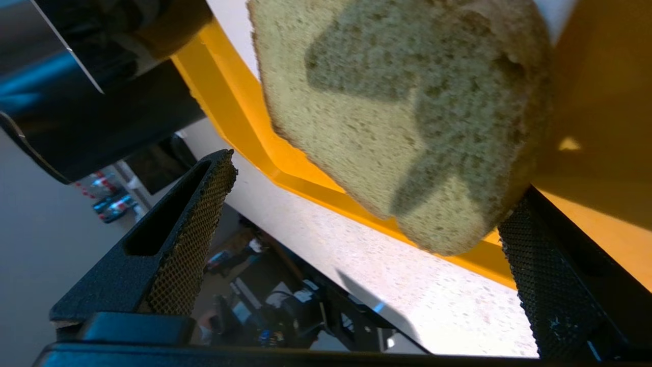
Distance of pixel (x=108, y=27) relative to the bread at (x=407, y=117)? Answer: They're about 20.4 centimetres apart.
Camera distance of the bread at (x=407, y=117)? Answer: The depth is 9.6 centimetres.
Estimate, in the real 3D scene, the distance from pixel (x=238, y=104) to pixel (x=324, y=225). Answer: roughly 14.1 centimetres
